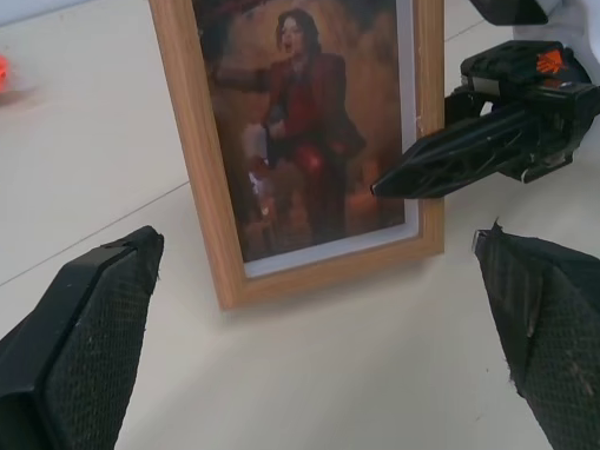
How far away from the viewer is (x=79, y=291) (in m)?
0.07

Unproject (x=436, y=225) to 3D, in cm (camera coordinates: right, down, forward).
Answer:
(6.8, 0.0, 23.6)

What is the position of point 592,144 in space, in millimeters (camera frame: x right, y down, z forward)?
(133, -37, 214)

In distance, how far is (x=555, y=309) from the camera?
0.249ft

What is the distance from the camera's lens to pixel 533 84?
0.20 metres

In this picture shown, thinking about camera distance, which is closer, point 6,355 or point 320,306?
point 6,355

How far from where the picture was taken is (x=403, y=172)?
0.21 m

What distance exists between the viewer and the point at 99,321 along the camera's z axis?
71 millimetres

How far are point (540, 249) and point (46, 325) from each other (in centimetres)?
8.1

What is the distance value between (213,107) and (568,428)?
0.16 metres

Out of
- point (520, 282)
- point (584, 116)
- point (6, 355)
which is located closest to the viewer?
point (6, 355)

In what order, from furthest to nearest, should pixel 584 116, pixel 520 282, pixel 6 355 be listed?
pixel 584 116, pixel 520 282, pixel 6 355

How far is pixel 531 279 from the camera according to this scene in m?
0.08

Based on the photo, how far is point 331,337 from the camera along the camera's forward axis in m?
0.24

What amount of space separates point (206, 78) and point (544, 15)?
146 millimetres

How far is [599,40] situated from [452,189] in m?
0.09

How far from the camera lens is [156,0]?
16.3 centimetres

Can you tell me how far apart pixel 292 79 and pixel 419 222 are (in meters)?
0.10

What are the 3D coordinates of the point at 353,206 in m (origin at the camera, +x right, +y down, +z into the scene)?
(0.026, -0.009, 0.229)

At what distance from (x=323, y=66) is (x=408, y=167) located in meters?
0.06

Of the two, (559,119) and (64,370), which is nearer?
(64,370)

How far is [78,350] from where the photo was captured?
0.06 m

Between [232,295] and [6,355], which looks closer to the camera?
[6,355]
